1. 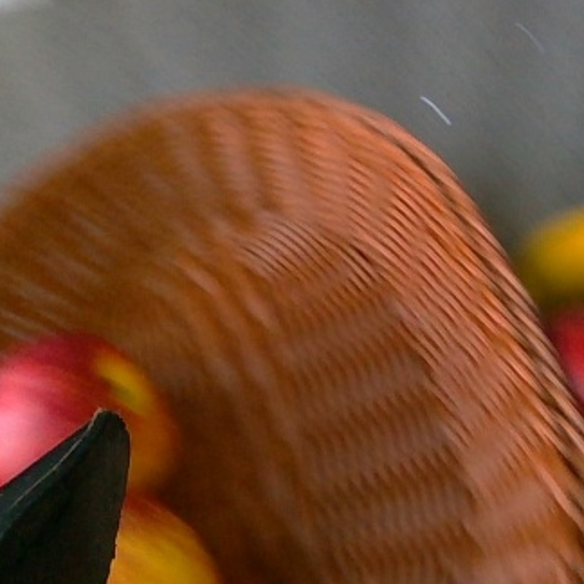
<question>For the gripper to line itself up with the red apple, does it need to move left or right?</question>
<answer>left</answer>
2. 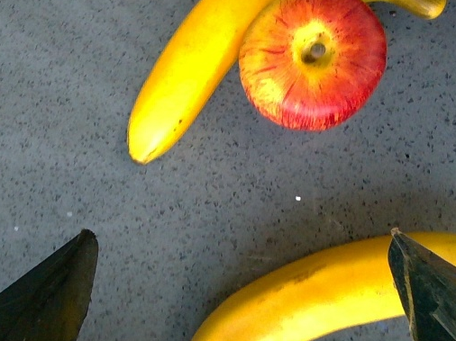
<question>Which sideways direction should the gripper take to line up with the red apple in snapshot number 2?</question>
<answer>right</answer>
